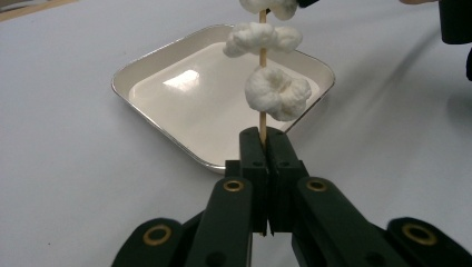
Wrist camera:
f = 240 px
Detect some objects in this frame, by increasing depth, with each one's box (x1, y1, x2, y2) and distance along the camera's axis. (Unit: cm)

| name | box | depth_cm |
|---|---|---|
| white marshmallow | [245, 67, 312, 121] | 10.0 |
| white metal tray | [112, 26, 334, 172] | 21.8 |

